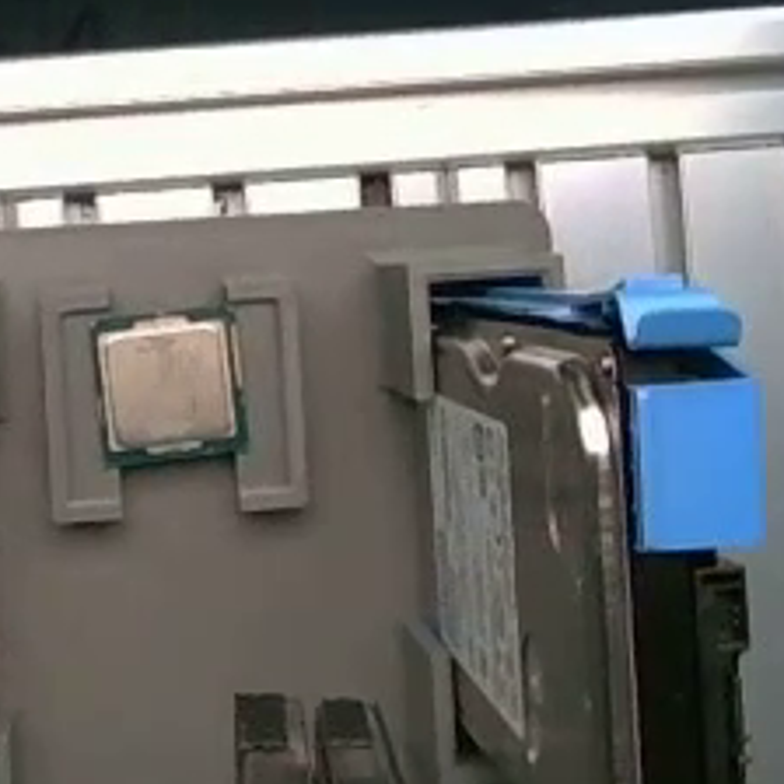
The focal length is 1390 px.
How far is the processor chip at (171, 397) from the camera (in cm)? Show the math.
True size ≈ 3.6 cm
Edge pixels: (164, 318), (177, 461)
Size in pixels = sqrt((177 - 164)^2 + (461 - 318)^2) = 144 px
Depth = focal length * true size / size in pixels = 1390 * 3.6 / 144 = 34.8 cm
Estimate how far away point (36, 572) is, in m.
0.360
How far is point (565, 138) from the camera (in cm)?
37.8
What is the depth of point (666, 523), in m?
0.215
